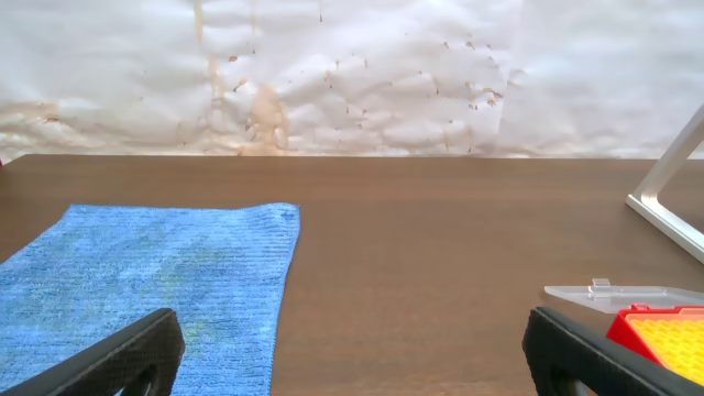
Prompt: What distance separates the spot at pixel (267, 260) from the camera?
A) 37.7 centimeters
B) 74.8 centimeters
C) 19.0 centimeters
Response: A

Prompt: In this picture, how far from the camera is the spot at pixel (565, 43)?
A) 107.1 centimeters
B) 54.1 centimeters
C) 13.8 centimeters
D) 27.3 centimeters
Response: B

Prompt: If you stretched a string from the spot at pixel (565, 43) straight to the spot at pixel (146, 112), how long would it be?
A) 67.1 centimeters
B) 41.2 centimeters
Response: A

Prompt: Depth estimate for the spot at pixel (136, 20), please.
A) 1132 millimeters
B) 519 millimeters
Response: B

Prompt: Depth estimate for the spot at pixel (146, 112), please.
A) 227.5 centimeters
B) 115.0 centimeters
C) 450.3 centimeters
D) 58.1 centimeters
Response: D

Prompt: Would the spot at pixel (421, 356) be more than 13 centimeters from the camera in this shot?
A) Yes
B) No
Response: A

